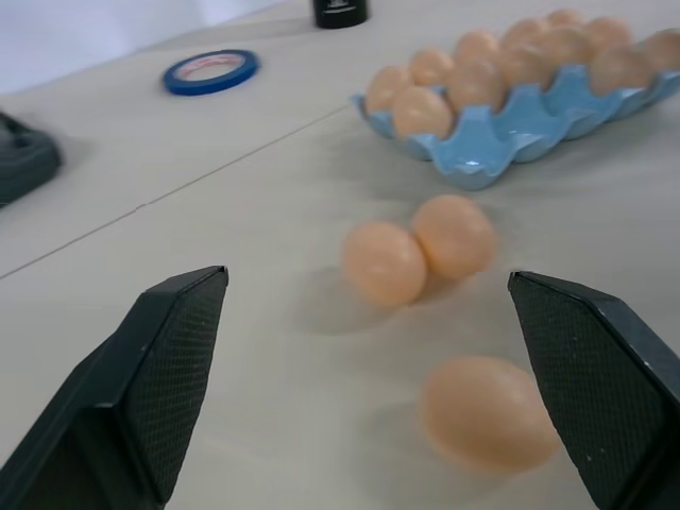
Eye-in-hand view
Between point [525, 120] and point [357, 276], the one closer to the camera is point [357, 276].
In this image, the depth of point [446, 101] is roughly 12.1 in.
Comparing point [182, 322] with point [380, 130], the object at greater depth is point [380, 130].
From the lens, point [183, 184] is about 12.5 in away.
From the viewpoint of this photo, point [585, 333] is 2.9 in away.
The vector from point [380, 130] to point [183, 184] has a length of 6.1 in.
